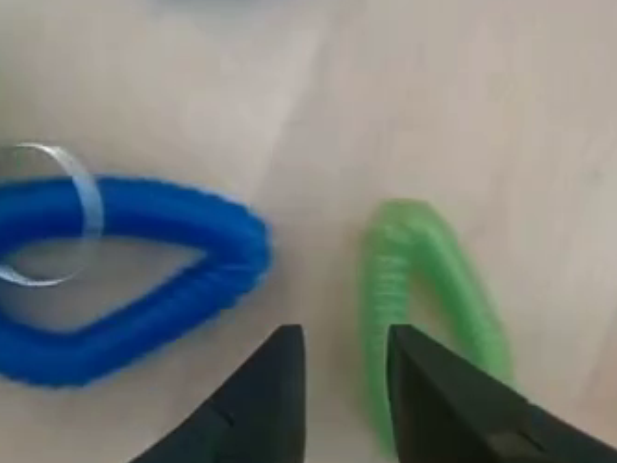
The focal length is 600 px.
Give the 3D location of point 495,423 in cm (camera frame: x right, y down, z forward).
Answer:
(2.1, 2.2, 6.8)

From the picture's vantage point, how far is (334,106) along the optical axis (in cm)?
12.5

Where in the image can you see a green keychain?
(430, 302)

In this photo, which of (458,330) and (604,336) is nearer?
(458,330)

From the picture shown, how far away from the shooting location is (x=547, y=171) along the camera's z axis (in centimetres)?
14.7

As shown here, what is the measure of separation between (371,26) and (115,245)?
68mm

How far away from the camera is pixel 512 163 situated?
143 mm

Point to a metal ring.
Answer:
(75, 276)

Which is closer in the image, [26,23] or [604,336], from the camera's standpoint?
[26,23]

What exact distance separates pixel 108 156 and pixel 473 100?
79 mm

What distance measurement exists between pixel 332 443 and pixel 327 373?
0.057ft

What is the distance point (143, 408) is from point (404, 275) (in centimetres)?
6.0

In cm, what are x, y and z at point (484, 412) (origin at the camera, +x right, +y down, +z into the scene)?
(2.1, 2.1, 7.1)

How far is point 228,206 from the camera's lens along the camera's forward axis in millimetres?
113

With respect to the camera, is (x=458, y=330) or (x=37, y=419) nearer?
(x=37, y=419)

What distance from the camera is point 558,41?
14.3 centimetres

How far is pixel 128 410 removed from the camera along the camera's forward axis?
11.7 centimetres

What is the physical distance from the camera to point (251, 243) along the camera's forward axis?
4.48 inches

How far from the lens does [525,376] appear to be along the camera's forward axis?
0.152 metres
